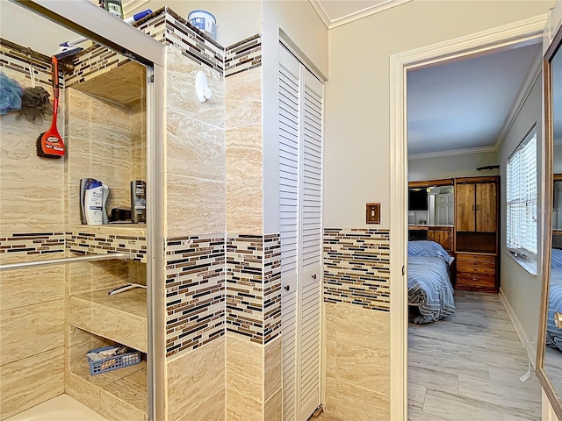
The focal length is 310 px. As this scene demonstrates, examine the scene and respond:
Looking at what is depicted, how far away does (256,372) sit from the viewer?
1.26m

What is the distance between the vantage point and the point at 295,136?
1593 mm

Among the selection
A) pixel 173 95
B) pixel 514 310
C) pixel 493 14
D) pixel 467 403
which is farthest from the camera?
pixel 514 310

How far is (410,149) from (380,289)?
4.67 meters

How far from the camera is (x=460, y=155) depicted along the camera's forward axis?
569 cm

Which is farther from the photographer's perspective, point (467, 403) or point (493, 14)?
point (467, 403)

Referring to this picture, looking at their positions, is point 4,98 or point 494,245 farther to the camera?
point 494,245

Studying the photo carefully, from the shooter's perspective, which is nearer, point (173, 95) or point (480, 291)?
point (173, 95)

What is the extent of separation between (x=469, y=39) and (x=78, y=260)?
2030 millimetres

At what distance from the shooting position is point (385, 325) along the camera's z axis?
1.69 metres

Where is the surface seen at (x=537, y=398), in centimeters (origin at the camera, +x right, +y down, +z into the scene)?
(177, 130, 213)

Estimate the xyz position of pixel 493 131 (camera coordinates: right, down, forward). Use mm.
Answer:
(3102, -1158, 4504)

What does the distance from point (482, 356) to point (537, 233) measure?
181 cm

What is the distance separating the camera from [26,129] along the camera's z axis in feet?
4.44

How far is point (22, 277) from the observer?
1.37 meters

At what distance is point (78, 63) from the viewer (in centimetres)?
134

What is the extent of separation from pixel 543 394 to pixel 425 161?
5.22 m

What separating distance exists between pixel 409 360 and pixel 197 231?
239 cm

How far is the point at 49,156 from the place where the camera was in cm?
140

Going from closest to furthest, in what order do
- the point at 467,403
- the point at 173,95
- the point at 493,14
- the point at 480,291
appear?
the point at 173,95 → the point at 493,14 → the point at 467,403 → the point at 480,291

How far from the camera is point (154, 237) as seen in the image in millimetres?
1098

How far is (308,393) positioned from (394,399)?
0.46m

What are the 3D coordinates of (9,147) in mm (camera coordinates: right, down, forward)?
(-1139, -263, 1296)
